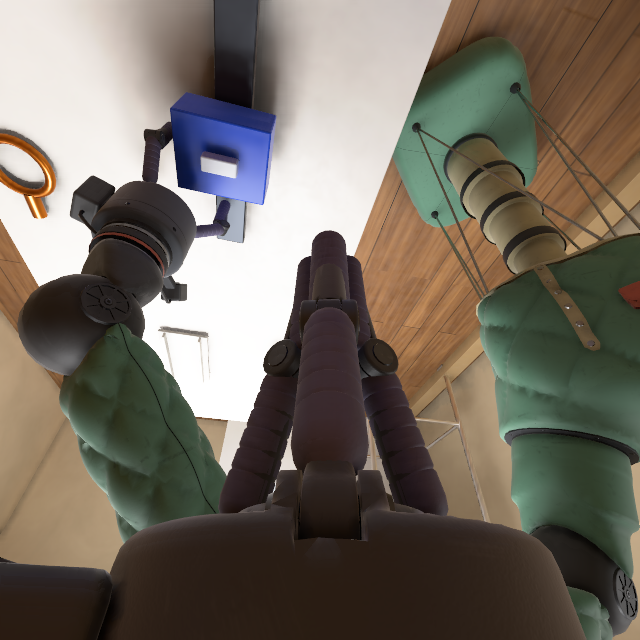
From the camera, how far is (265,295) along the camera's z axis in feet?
1.985

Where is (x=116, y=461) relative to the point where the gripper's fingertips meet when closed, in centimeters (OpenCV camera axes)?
(-13.4, 10.9, 7.6)

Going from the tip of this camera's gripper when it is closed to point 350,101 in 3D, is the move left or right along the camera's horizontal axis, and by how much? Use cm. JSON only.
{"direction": "right", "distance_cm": 3.1}

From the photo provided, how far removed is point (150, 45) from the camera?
33.6cm

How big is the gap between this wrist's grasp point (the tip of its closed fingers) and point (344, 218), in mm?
377

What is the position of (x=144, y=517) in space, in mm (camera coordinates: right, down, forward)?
(-112, 126, 205)

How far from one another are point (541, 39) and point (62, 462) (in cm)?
394.5

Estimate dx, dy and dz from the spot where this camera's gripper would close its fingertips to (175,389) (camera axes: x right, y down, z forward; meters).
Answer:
(-0.114, 0.072, 0.116)

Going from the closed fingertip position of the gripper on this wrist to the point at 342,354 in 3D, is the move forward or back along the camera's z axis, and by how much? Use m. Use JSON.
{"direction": "back", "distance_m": 0.062}

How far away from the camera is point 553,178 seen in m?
1.376

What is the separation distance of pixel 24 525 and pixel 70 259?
306.0 cm

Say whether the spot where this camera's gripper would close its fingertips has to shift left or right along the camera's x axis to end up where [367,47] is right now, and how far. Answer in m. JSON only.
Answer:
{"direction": "right", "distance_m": 0.045}

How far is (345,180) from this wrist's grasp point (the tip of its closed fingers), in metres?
0.354

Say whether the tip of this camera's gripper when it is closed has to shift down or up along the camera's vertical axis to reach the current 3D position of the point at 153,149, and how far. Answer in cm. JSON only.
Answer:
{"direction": "up", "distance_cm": 14.9}

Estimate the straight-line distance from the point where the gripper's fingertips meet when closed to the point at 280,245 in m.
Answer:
0.408

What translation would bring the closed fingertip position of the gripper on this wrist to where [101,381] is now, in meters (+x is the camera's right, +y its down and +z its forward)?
(-0.145, 0.058, 0.078)

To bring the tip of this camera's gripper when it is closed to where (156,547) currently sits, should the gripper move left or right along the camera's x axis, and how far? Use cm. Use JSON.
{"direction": "left", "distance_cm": 2.6}

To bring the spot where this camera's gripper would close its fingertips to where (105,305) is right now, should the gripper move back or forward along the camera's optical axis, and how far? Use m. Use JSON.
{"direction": "forward", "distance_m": 0.092}

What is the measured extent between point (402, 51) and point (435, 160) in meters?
0.904

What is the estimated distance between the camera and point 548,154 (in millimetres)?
1303
